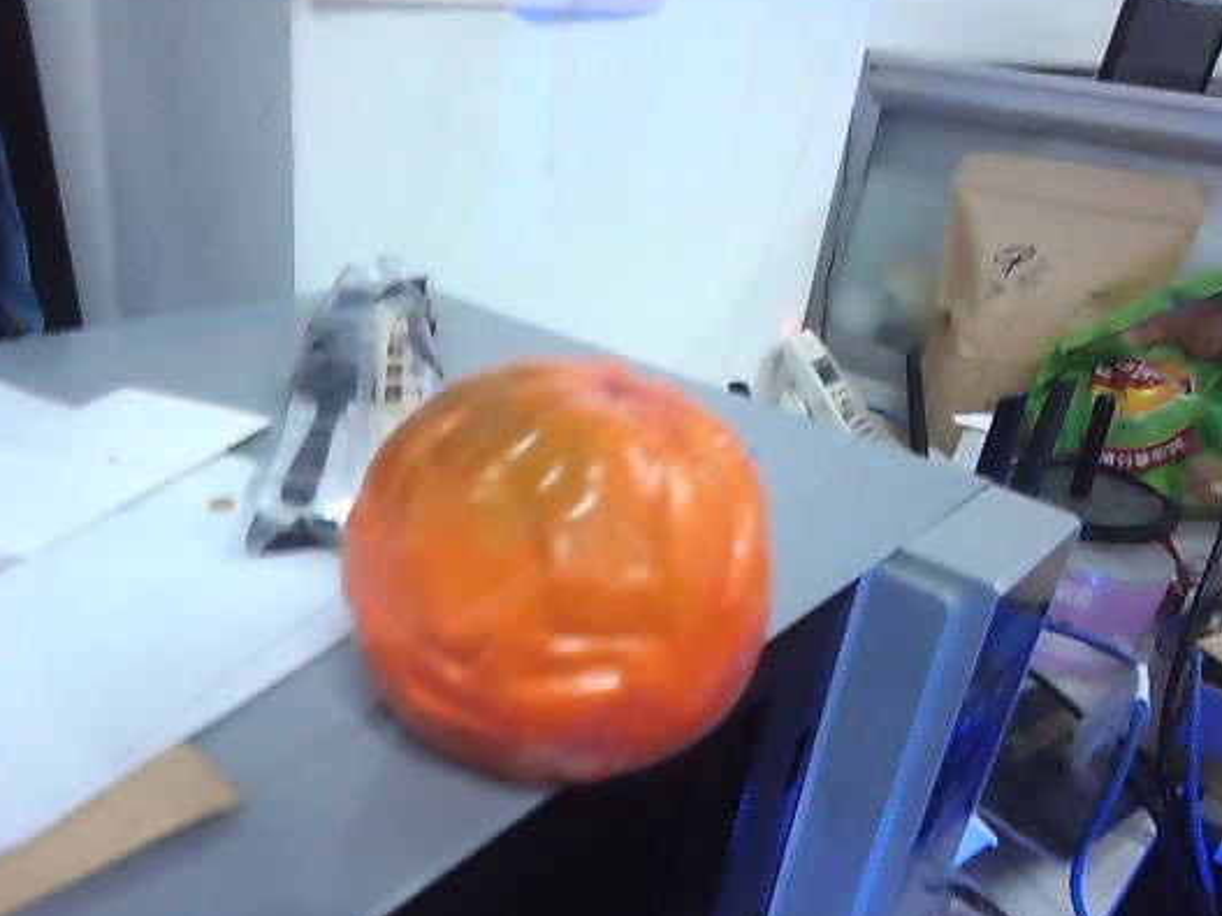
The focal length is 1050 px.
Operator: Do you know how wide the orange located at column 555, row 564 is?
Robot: around 7.4 centimetres
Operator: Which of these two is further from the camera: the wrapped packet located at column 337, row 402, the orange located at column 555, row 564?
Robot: the wrapped packet
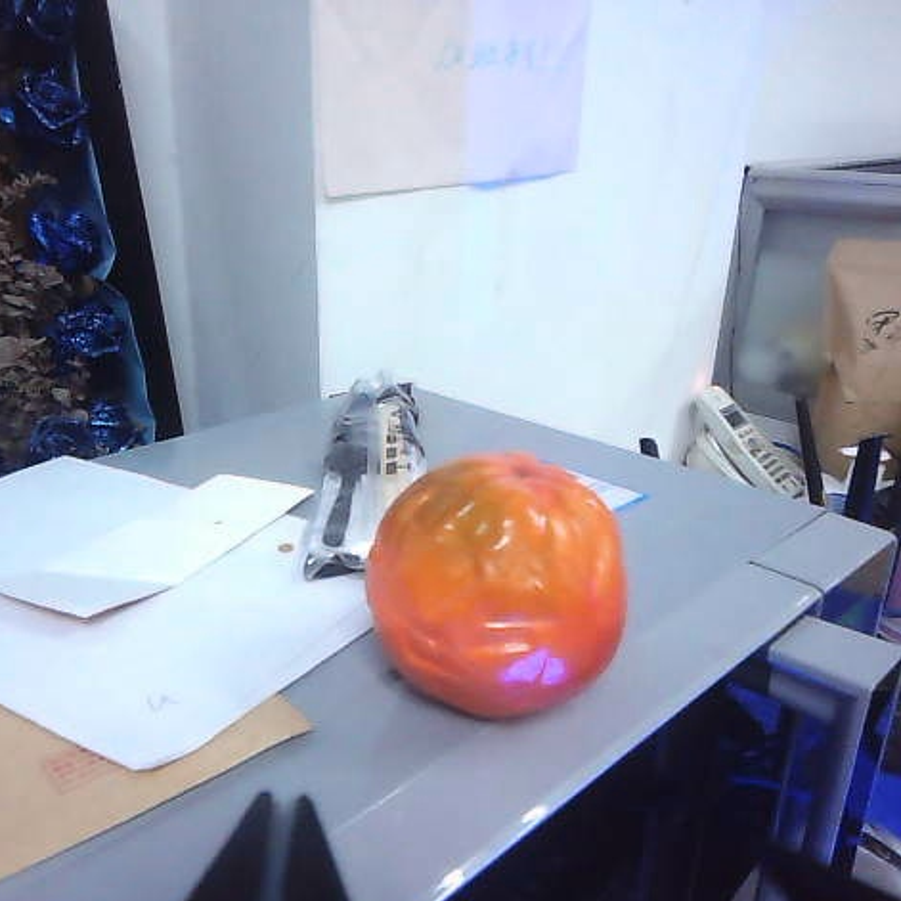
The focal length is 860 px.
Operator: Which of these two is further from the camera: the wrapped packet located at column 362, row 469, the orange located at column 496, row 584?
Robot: the wrapped packet
